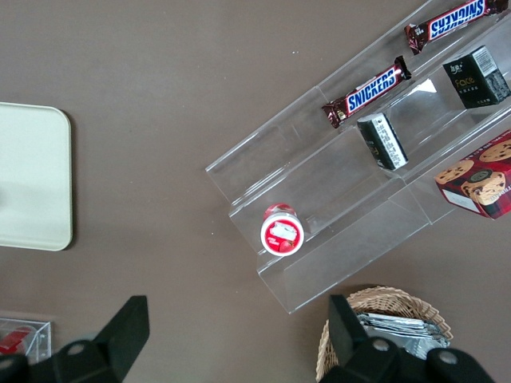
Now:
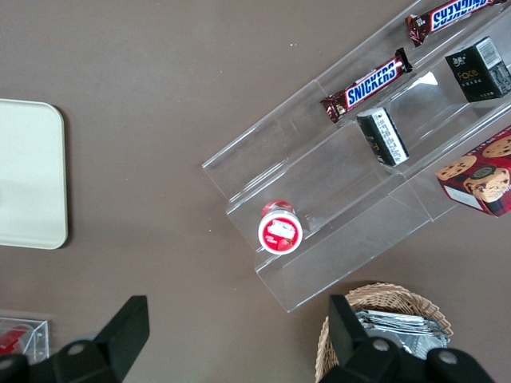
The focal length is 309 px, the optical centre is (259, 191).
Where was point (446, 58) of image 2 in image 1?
[444, 66]
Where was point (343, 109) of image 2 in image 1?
[344, 115]
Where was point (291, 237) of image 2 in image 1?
[292, 239]
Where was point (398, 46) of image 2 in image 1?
[397, 54]
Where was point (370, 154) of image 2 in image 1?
[370, 158]
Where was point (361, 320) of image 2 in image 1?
[361, 322]
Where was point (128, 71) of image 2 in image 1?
[134, 77]
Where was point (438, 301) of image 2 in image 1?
[438, 304]
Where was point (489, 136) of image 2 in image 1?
[486, 141]
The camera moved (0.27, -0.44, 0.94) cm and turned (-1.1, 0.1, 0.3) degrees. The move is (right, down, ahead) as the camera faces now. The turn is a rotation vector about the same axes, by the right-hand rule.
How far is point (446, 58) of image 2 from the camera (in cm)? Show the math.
Same point in image 1: (444, 66)
Lens distortion: small
Without the rotation = (444, 66) rotated by (1.1, -0.1, -0.3) degrees = (444, 58)
Shift in x = 444 - 446 = -2 px, too small to triangulate
Estimated depth ~ 40.4 cm
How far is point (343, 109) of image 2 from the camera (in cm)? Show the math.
Same point in image 1: (344, 115)
Lens distortion: small
Without the rotation = (344, 115) rotated by (1.1, -0.1, -0.3) degrees = (343, 108)
Shift in y = 108 - 109 = -1 px, too small to triangulate
Estimated depth ~ 47.4 cm
